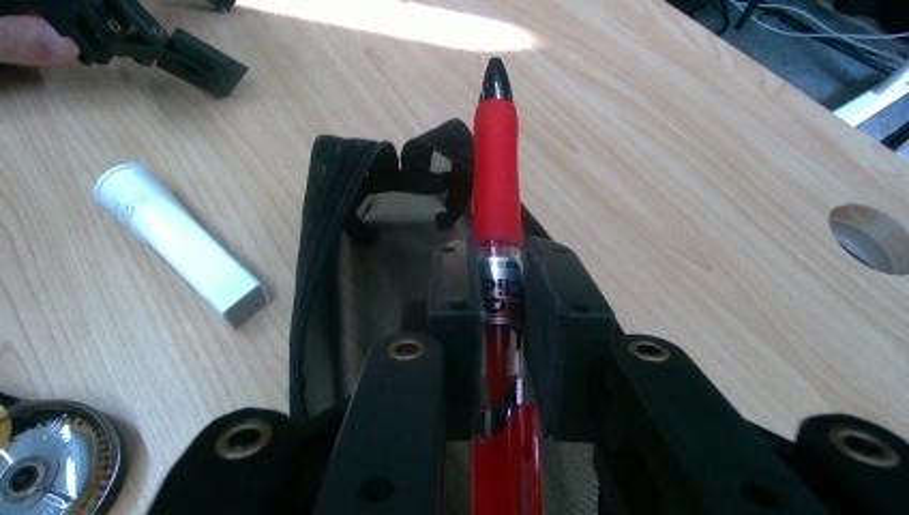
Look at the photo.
Can you estimate how wide the white tube actually is, in centimeters?
~2.0 cm.

What is the maximum extent of the white tube, in centimeters?
~9.2 cm.

For the red pen and the white tube, whose distance to the camera is larger?
The white tube.

Please report the distance between the lens and the open black pouch. (in centimeters)
~21.4 cm.

